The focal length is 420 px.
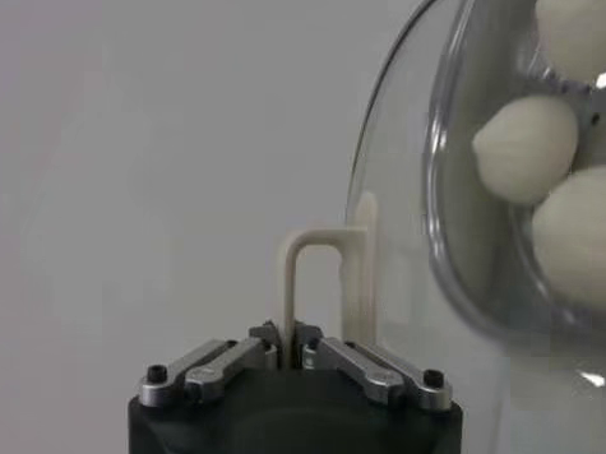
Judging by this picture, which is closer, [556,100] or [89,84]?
[556,100]

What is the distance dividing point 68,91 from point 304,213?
0.336 metres

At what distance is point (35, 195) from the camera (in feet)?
1.627

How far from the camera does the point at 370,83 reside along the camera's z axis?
1.773 feet

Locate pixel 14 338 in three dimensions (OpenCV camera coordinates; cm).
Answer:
(-35.6, 13.8, 48.6)

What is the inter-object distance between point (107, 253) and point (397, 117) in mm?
394

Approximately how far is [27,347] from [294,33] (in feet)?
1.686

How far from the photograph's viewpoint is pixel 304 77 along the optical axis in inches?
20.92

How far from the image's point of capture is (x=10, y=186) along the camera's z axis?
0.494 m

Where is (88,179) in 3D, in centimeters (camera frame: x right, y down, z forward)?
(-26.8, -6.0, 50.2)

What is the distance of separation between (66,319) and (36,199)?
15.4 centimetres

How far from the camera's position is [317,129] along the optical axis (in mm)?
531

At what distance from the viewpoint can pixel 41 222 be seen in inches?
19.49

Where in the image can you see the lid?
[457, 296]

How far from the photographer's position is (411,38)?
53.3 cm

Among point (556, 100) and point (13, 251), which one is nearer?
point (556, 100)

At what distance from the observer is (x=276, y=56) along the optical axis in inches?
20.80
